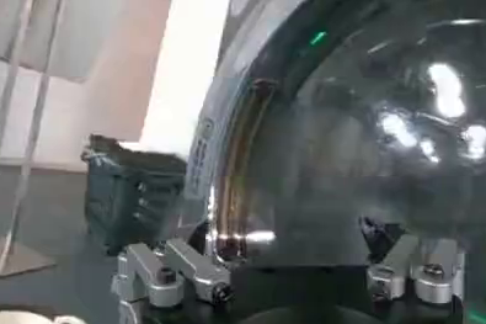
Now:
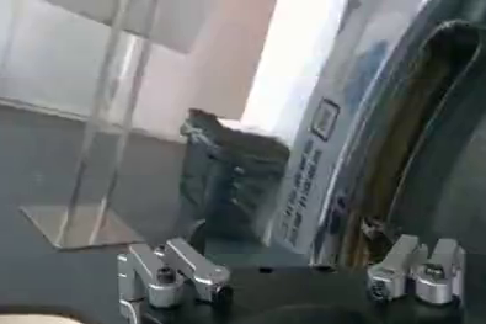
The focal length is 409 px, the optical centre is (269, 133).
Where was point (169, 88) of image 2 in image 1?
[60, 116]
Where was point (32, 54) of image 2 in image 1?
out of view
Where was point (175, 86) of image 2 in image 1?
[66, 115]
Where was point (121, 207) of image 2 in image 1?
[26, 237]
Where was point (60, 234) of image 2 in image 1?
out of view
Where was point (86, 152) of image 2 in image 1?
out of view
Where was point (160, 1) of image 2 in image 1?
[55, 38]
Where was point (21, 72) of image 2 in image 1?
out of view
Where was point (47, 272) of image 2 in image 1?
out of view
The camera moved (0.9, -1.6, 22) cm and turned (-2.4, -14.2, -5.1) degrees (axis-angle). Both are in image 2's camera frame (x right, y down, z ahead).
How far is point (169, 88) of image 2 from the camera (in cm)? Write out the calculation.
Match in image 1: (60, 116)
Lens distortion: small
With the camera's turn undone = (60, 116) rotated by (2.4, 14.2, 5.1) degrees = (178, 88)
Parallax in x = 178 − 169 = 9 px, too small to triangulate
Depth ≈ 322.1 cm
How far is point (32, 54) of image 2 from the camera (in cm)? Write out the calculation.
Match in image 1: out of view, so can't triangulate
Depth ≈ 289.2 cm
